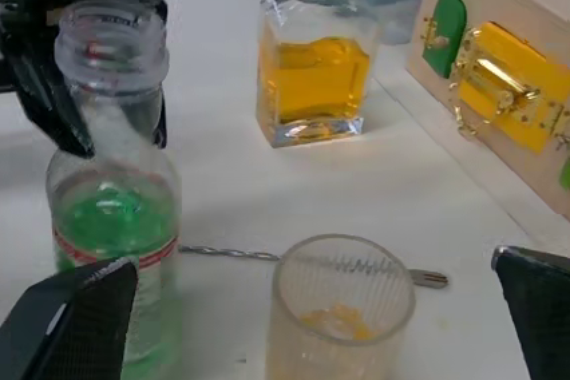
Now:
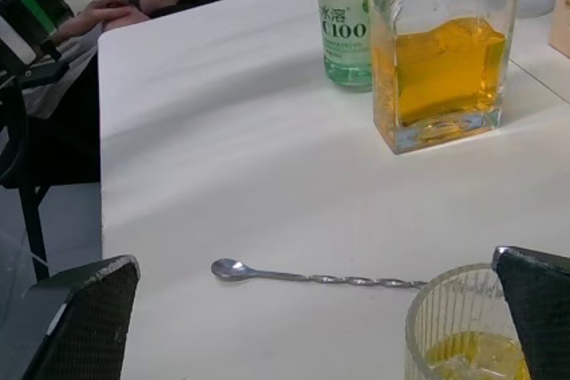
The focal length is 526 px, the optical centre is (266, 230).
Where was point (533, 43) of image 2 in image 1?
[393, 66]
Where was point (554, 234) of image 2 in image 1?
[395, 224]
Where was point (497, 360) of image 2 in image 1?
[341, 314]
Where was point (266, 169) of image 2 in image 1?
hidden
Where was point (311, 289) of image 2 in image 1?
[191, 258]
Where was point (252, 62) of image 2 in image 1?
hidden
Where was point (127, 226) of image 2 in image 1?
[14, 191]
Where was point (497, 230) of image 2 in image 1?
[351, 218]
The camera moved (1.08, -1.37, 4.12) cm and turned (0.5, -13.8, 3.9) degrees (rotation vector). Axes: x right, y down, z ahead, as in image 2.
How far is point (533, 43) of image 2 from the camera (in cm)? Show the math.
Match in image 1: (393, 66)
Lens distortion: small
With the camera's turn undone = (393, 66) rotated by (-0.5, 13.8, -3.9) degrees = (525, 43)
Disparity in x = 525 - 533 = -8 px, too small to triangulate
Estimated depth ≈ 49.2 cm
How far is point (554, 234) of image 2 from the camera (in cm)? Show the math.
Match in image 1: (395, 224)
Lens distortion: small
With the camera's turn undone = (395, 224) rotated by (-0.5, 13.8, -3.9) degrees = (540, 214)
Disparity in y = 214 - 234 = -20 px
Pixels from centre = 214 - 230 = -16 px
Depth = (focal length * move down - pixels from centre * move ahead) / disparity = (526 * (-1.37) - (-16) * 4.12) / (-20) = (-720.62 - (-65.92)) / (-20) = -654.7 / (-20) = 32.7 cm
